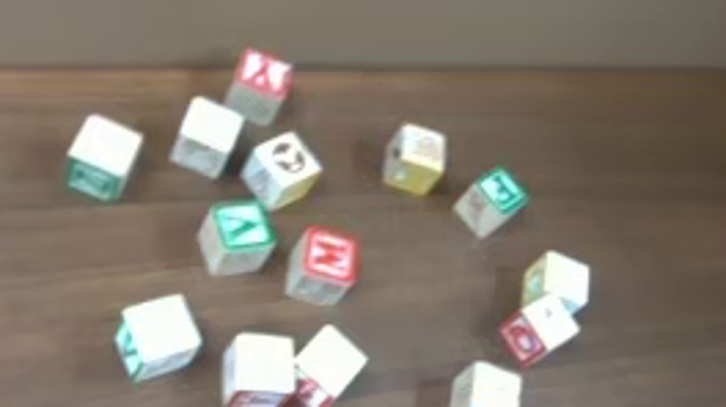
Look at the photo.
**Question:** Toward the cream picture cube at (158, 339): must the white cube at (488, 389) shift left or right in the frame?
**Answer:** left

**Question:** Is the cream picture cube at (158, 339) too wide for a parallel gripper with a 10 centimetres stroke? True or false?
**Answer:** False

